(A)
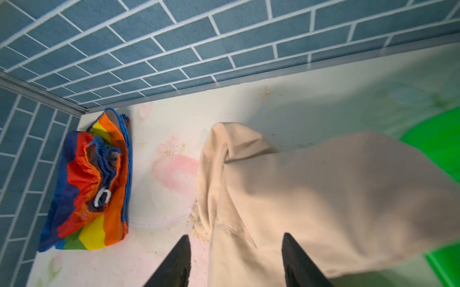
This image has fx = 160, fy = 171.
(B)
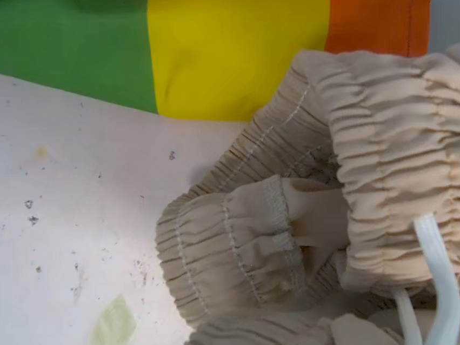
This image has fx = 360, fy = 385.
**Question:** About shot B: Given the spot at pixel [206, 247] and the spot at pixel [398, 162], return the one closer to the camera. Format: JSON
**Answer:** {"estimate": "spot at pixel [398, 162]"}

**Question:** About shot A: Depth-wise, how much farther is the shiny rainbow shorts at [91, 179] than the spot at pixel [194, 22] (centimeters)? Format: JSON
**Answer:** {"estimate_cm": 11.2}

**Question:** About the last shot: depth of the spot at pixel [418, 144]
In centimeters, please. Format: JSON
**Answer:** {"estimate_cm": 10.0}

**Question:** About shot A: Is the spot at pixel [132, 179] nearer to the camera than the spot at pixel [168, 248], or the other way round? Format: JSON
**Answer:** {"estimate": "spot at pixel [168, 248]"}

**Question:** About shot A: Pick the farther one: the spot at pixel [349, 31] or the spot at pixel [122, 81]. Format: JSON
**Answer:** {"estimate": "spot at pixel [122, 81]"}

